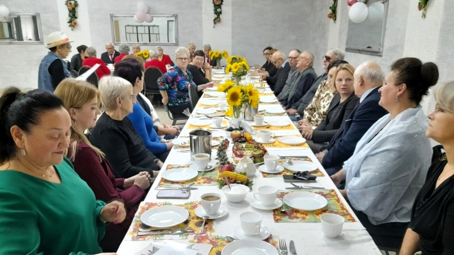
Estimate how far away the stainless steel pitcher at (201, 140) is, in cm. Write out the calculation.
Edges: (200, 128), (200, 153)
Real size ≈ 15.9 cm
Size in pixels = 153 − 128 = 25 px
Focal length ≈ 340 px
Depth = focal length × real size / size in pixels = 340 × 15.9 / 25 = 216.2 cm
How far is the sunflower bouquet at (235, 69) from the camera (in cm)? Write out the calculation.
Edges: (228, 58), (246, 75)
Real size ≈ 30.8 cm
Size in pixels = √((246 − 228)² + (75 − 58)²) = 25 px
Depth = focal length × real size / size in pixels = 340 × 30.8 / 25 = 418.9 cm
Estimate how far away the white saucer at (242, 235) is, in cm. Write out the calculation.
Edges: (233, 232), (271, 233)
Real size ≈ 14.8 cm
Size in pixels = √((271 − 233)² + (233 − 232)²) = 38 px
Depth = focal length × real size / size in pixels = 340 × 14.8 / 38 = 132.4 cm
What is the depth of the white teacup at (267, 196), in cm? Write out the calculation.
Edges: (254, 193), (277, 193)
Real size ≈ 10.2 cm
Size in pixels = 277 − 254 = 23 px
Depth = focal length × real size / size in pixels = 340 × 10.2 / 23 = 150.8 cm
